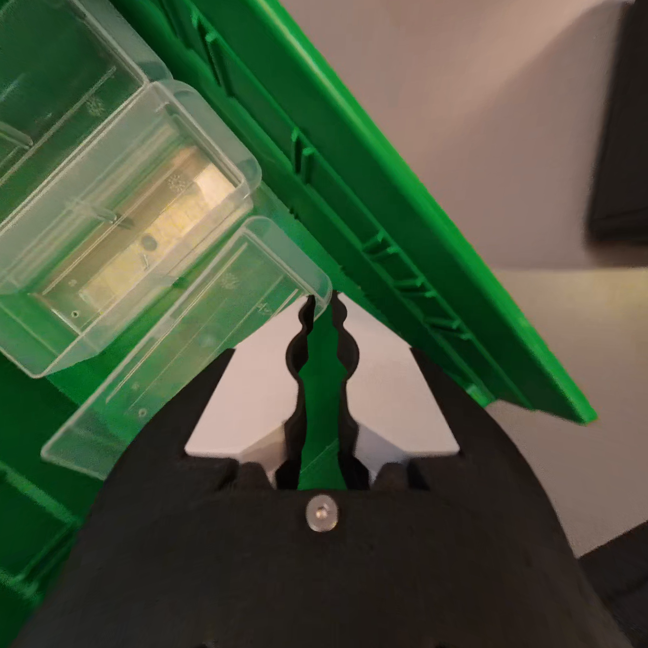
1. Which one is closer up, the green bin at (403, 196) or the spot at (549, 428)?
The green bin at (403, 196).
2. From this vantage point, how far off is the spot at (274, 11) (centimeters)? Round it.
Approximately 7 centimeters.
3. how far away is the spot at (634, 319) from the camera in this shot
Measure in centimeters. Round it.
The spot at (634, 319) sits about 20 centimeters away.
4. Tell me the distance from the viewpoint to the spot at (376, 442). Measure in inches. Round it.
3 inches or so.
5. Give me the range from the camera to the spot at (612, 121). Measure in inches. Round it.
Looks like 7 inches.
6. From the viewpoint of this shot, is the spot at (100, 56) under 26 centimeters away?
Yes.
